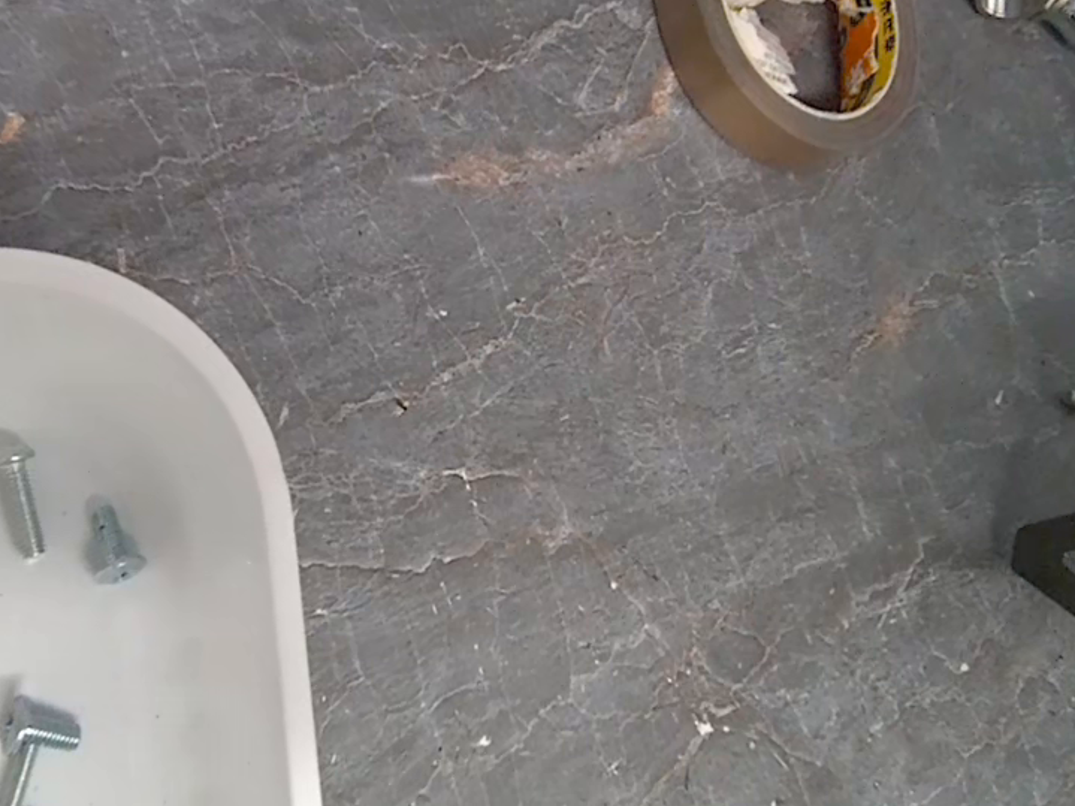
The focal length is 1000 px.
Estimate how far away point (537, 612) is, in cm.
27.4
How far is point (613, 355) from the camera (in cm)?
30.0
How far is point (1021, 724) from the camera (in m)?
0.339
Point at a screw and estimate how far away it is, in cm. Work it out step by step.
Pixel: (21, 485)
Edges: (16, 451), (33, 560)
Apparent size = √((33 - 16)² + (560 - 451)²) = 110 px
Real size ≈ 2.3 cm
Depth = focal length · real size / apparent size = 1000 · 2.3 / 110 = 20.9 cm
